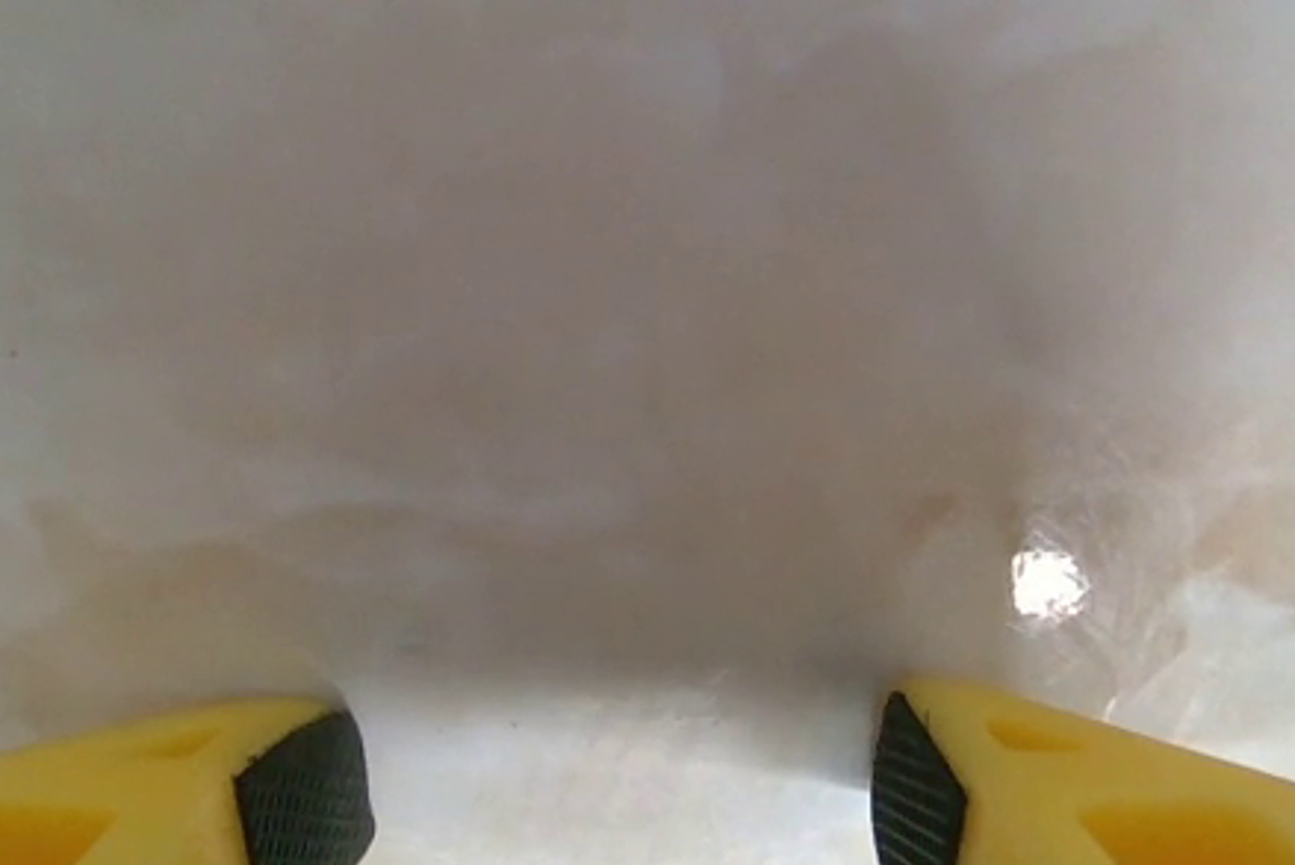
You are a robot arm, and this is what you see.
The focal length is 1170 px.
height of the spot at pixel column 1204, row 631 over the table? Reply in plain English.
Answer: Its height is 0.0 cm.
